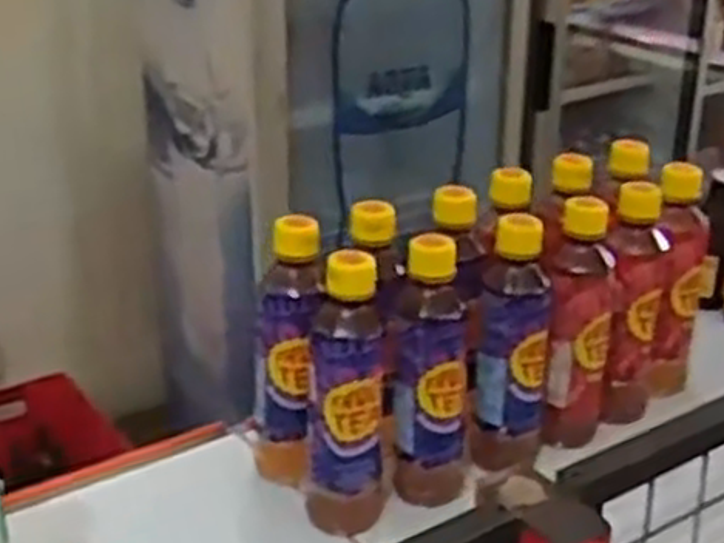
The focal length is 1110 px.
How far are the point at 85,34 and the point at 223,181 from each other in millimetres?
718

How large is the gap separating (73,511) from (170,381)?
1.66 metres

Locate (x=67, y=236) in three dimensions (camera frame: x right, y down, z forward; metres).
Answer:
(-0.692, -0.082, 2.619)

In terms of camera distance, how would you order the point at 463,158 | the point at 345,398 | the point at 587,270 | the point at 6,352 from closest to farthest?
the point at 345,398 < the point at 587,270 < the point at 463,158 < the point at 6,352

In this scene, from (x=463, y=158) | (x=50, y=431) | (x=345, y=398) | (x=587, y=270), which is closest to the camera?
(x=345, y=398)

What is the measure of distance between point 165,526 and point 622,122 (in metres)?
2.01

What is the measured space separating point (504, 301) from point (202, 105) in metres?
1.31

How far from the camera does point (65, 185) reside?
101.60 inches

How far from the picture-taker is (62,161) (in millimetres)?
2561

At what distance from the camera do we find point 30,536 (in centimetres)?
78.3

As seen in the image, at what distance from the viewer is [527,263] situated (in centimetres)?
79.2

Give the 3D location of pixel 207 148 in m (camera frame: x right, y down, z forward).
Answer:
(-0.276, -0.220, 1.993)

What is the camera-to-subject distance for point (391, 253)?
0.81m

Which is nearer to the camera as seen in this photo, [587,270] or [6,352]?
[587,270]

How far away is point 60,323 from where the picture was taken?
2661 mm

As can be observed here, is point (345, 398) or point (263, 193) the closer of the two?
point (345, 398)

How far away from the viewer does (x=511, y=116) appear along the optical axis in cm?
205.7

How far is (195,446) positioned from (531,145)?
1.37 metres

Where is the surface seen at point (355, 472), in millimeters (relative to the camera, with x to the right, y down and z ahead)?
(-4, 138, 762)

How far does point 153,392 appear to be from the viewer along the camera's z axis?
2.67 metres

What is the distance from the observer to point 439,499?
2.678 feet

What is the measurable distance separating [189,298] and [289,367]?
1.48 meters

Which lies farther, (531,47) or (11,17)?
(11,17)
